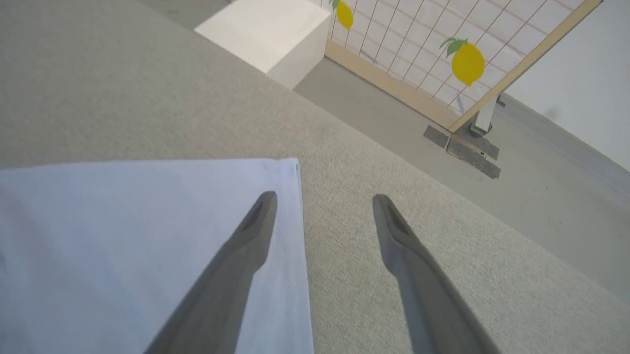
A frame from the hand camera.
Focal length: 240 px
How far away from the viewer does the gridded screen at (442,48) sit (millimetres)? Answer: 567 mm
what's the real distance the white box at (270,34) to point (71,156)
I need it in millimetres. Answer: 528 mm
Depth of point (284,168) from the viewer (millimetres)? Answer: 224 mm
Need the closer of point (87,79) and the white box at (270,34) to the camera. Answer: point (87,79)
